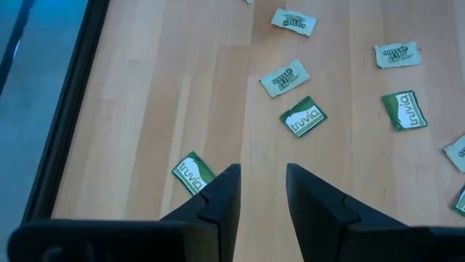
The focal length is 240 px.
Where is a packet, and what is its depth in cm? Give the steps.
Pixel: (193, 173)
Endpoints: (182, 183), (205, 163)
Size in the image = sqrt((205 - 182)^2 + (183 - 163)^2) = 30 px
Physical size ≈ 3.8 cm
Distance from the camera = focal length * physical size / size in the image = 240 * 3.8 / 30 = 30.4 cm
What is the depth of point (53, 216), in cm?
30.6
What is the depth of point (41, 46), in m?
1.407
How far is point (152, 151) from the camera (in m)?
0.315
